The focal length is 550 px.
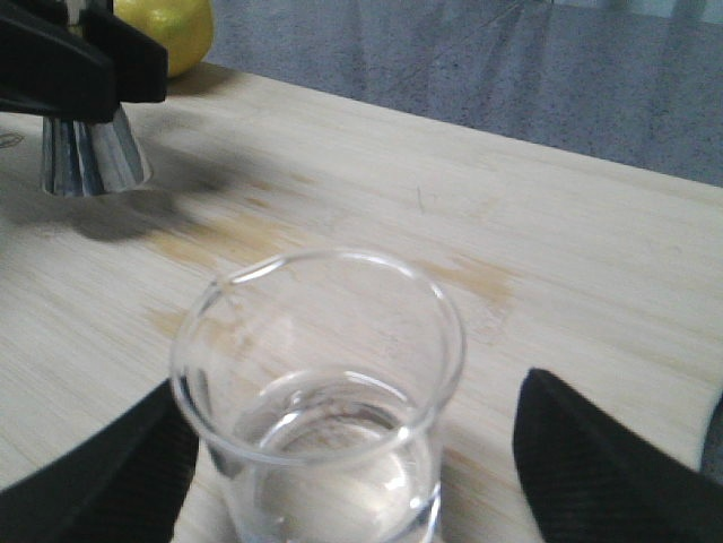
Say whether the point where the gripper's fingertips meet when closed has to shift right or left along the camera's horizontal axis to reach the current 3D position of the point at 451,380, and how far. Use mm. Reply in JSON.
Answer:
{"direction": "right", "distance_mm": 23}

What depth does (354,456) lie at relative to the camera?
108 millimetres

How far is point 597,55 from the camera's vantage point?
424mm

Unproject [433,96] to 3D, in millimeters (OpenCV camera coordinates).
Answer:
(45, -108, 370)

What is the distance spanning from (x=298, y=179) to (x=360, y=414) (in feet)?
0.440

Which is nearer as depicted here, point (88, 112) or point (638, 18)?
point (88, 112)

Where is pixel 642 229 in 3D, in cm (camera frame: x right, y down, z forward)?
(10.7, -1.2, 21.6)

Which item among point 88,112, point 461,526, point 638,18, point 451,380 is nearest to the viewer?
point 461,526

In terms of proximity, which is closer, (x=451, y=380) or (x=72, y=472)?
(x=72, y=472)

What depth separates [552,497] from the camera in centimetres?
9.9

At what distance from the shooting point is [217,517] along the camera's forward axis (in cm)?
12.7

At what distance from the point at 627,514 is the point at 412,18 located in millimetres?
508

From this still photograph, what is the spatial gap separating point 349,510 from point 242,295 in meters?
0.054

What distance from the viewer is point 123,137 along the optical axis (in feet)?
0.697

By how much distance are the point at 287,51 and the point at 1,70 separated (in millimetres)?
299

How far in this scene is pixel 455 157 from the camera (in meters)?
0.266

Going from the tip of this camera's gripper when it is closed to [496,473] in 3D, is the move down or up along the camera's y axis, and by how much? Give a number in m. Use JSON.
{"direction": "down", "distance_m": 0.020}

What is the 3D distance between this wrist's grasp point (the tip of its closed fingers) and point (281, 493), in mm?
30

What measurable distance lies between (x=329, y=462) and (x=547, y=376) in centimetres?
4.5

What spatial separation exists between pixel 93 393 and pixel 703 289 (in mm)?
195

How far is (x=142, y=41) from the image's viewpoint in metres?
0.197

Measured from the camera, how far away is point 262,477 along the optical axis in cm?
12.7

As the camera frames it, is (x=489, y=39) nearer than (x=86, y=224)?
No

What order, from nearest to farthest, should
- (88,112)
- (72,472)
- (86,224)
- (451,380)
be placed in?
(72,472), (451,380), (88,112), (86,224)

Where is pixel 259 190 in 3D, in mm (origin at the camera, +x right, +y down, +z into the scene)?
(-47, -30, 245)

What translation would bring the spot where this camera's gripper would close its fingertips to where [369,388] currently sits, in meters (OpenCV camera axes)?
(0.001, 0.004, 0.036)

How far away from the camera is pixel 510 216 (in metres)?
0.226
